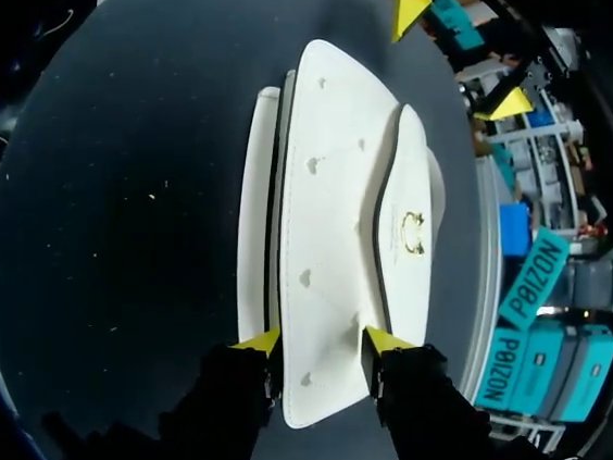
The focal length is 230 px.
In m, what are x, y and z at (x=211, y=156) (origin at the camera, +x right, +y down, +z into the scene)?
(-0.056, -0.043, 0.122)

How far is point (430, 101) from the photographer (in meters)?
0.30

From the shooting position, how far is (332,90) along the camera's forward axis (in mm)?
106

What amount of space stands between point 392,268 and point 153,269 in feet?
0.43

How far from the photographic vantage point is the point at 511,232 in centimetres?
56.8

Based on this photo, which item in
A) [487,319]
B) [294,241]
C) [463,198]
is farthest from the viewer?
[487,319]

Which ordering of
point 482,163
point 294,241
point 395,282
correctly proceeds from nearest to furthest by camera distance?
1. point 294,241
2. point 395,282
3. point 482,163

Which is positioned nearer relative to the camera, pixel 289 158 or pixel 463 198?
pixel 289 158

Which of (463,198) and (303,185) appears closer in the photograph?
(303,185)

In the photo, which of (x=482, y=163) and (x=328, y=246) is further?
(x=482, y=163)

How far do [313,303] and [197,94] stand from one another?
14.0 centimetres

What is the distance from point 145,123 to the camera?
0.10 m

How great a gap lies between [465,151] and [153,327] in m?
0.55

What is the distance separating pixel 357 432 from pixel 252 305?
189 mm

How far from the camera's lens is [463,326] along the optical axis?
1.074ft

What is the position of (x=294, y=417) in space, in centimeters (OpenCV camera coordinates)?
(-0.8, 8.8, 8.2)

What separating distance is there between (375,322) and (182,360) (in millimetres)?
113

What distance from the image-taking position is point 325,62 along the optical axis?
0.10m

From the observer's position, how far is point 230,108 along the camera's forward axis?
129 mm

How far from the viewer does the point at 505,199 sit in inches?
28.95

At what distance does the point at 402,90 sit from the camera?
0.825 feet

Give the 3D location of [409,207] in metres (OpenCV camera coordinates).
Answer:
(0.065, -0.015, 0.137)

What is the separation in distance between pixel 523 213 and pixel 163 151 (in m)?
0.94
